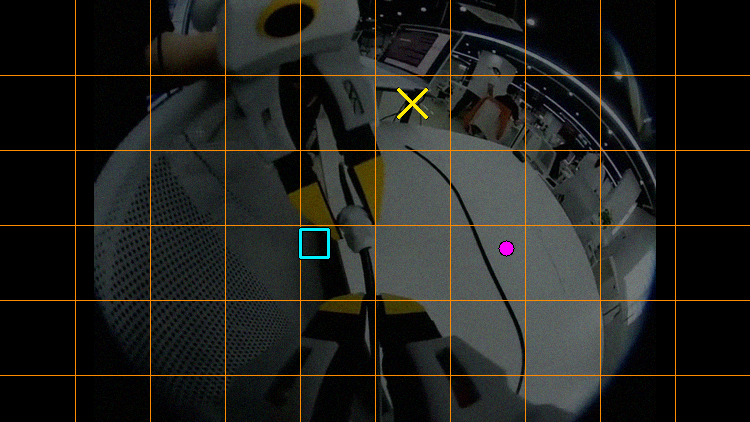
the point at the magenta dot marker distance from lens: 33.4 centimetres.
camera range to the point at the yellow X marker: 65.3 centimetres.
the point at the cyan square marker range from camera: 25.7 centimetres.
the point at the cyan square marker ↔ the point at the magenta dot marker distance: 38.9 centimetres.
